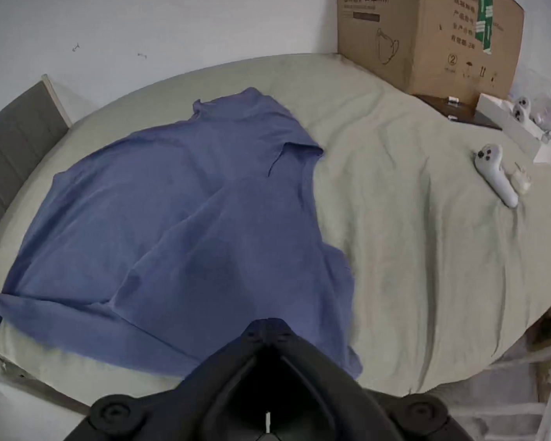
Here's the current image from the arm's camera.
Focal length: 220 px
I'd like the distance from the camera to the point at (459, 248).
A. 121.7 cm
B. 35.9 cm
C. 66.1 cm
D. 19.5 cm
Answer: D. 19.5 cm
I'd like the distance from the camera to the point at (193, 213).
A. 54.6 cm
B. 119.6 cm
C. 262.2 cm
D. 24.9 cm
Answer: D. 24.9 cm
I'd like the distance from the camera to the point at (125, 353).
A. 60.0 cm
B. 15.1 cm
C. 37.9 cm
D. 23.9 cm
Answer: B. 15.1 cm
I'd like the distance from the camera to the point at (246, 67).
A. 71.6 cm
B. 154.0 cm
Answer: A. 71.6 cm
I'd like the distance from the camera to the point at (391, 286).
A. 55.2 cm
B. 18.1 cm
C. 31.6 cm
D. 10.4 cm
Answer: B. 18.1 cm
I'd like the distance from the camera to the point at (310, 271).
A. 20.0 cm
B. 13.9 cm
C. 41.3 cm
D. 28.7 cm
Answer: A. 20.0 cm
